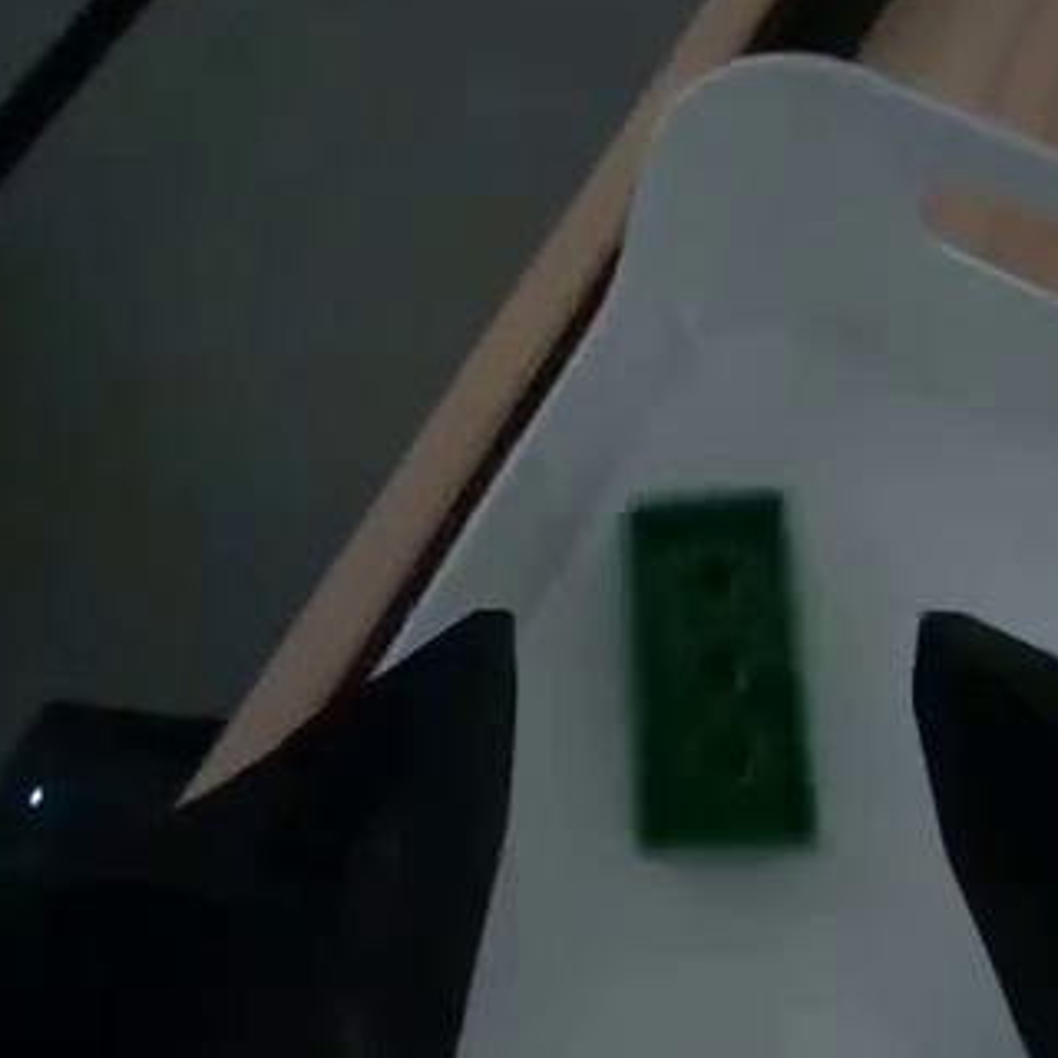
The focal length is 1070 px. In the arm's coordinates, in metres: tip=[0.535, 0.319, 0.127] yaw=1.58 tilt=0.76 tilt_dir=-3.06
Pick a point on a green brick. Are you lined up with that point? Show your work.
Green brick: at (715, 669)
Where the gripper would land if it went straight down: (728, 776)
Error right in the image ≈ -0.001 m
Error up in the image ≈ 0.018 m
Image right, in the arm's axes = (cos(yaw), sin(yaw)) = (cos(1.58), sin(1.58)) = (-0.009, 1.000)
Image up, in the arm's axes = (-sin(yaw), cos(yaw)) = (-1.000, -0.009)
Move = error right * image right + error up * image up = -0.001 * (-0.009, 1.000) + 0.018 * (-1.000, -0.009) = (-0.018, -0.001) m
New position = tip + move = (0.535, 0.319) + (-0.018, -0.001) = (0.517, 0.318) m
Length of the move = sqrt((-0.018)^2 + (-0.001)^2) = 0.018 m
Lined up (within 0.02 m)? 0.018 < 0.02, so yes
